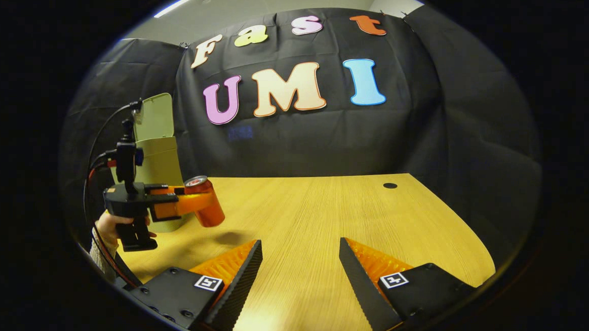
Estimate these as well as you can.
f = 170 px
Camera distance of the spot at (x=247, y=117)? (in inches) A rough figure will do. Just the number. 30
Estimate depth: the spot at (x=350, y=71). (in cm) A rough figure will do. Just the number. 59
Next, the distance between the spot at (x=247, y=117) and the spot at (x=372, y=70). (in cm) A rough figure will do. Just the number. 64
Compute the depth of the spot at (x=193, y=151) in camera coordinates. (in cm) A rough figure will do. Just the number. 93
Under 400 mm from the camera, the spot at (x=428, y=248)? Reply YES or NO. YES
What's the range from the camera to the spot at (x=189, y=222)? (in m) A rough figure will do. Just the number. 0.40
